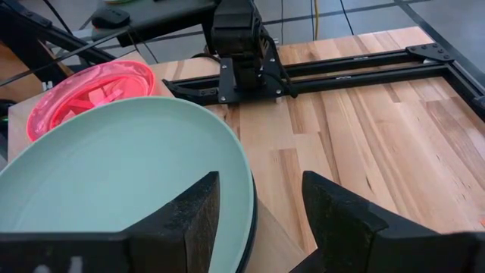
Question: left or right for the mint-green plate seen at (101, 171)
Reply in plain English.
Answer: Easy: left.

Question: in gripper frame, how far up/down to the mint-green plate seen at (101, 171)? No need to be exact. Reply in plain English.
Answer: It's 0.04m down in the gripper's frame.

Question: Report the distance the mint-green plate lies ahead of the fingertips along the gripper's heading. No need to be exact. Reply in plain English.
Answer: 0.07m in the pointing direction.

